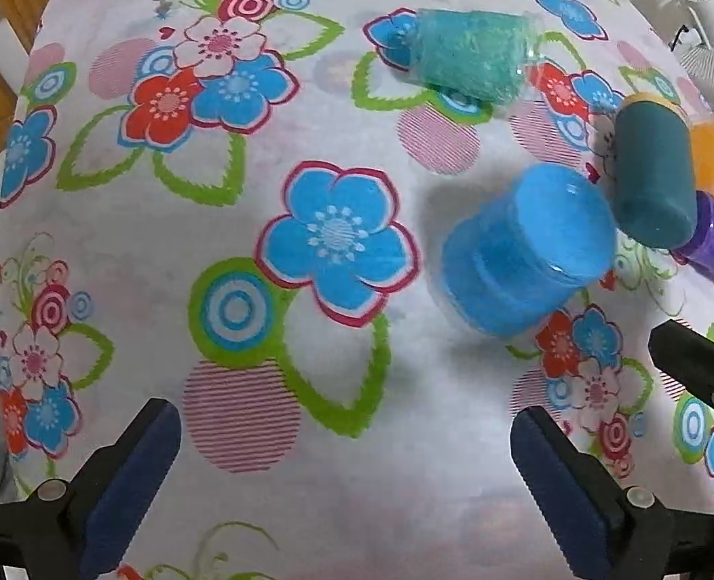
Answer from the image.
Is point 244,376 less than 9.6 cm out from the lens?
Nope
